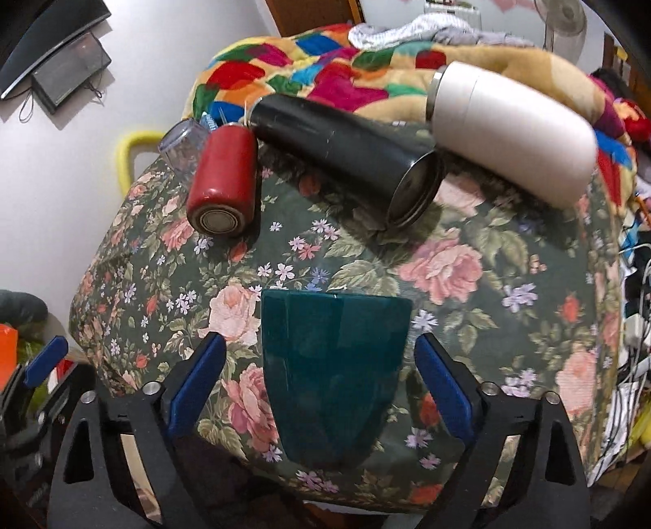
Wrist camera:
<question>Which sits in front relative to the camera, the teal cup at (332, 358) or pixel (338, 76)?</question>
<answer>the teal cup at (332, 358)</answer>
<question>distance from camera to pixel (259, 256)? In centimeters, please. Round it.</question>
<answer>around 21 centimeters</answer>
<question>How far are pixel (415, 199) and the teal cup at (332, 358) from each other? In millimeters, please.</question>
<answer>around 129 millimeters</answer>
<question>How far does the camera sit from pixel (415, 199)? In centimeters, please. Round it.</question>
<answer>around 16 centimeters</answer>
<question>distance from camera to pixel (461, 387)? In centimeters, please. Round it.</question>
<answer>around 7 centimeters</answer>
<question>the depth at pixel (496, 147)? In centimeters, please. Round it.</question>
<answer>around 13 centimeters</answer>
